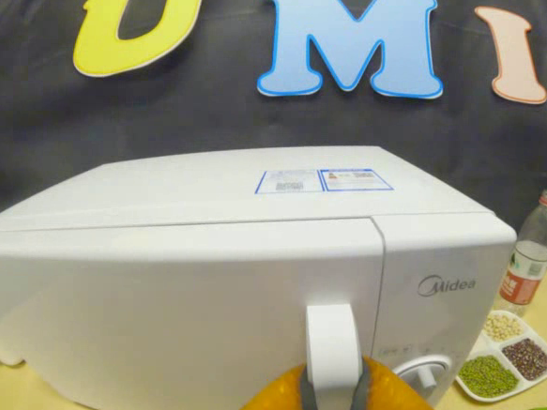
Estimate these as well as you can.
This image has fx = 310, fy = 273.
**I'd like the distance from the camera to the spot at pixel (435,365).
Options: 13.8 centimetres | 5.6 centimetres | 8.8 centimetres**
13.8 centimetres

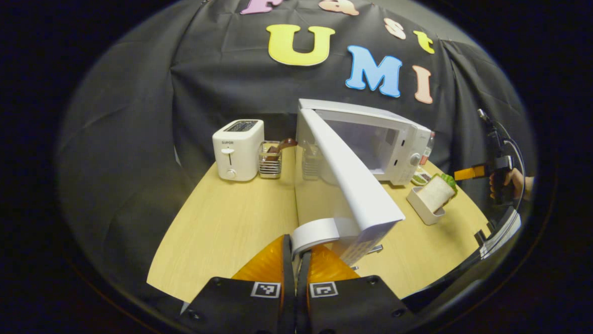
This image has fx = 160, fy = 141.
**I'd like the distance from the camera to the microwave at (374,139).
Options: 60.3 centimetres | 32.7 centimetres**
60.3 centimetres

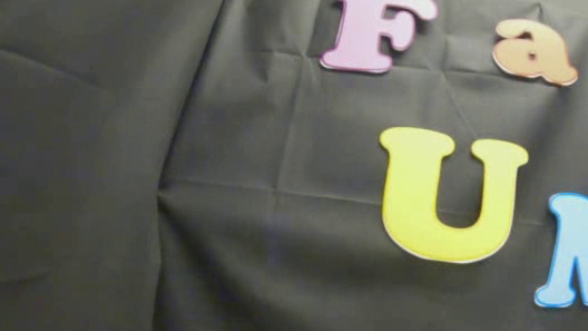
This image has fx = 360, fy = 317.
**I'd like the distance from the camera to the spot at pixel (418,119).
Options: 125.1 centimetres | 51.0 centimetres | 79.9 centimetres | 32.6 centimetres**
79.9 centimetres

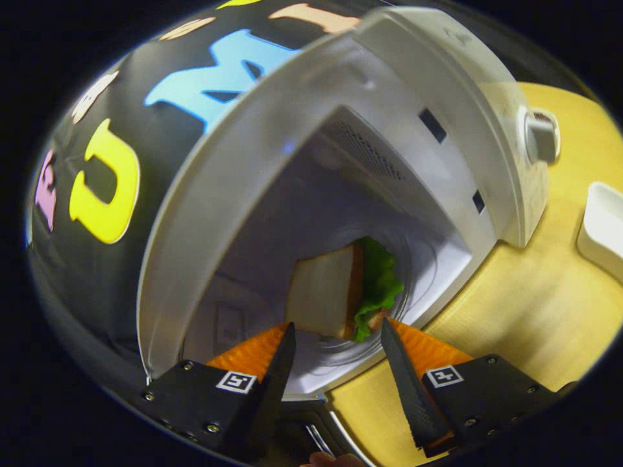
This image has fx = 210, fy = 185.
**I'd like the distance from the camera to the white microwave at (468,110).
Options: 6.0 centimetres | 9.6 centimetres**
6.0 centimetres

